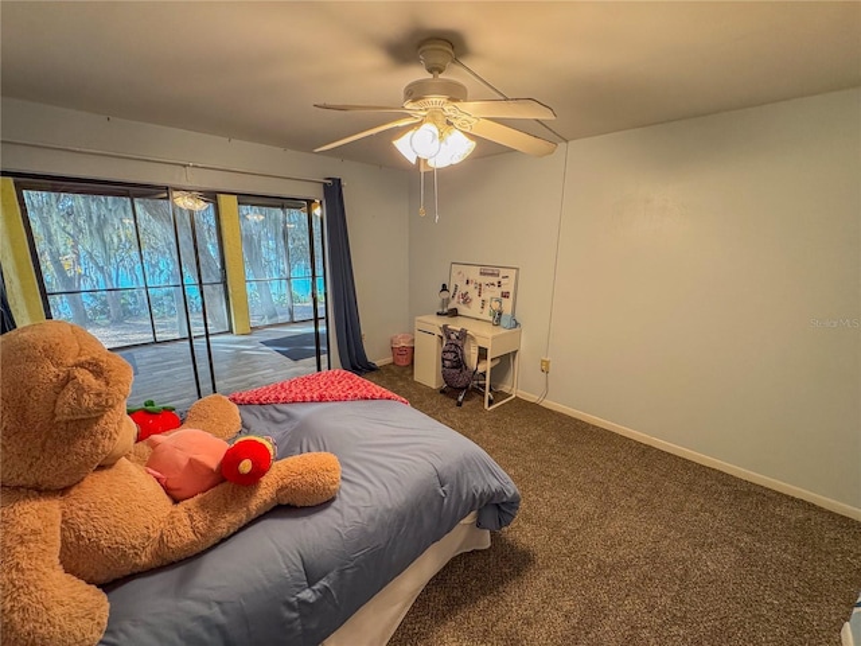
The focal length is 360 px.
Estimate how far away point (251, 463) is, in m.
1.08
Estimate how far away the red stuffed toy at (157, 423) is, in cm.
147.8
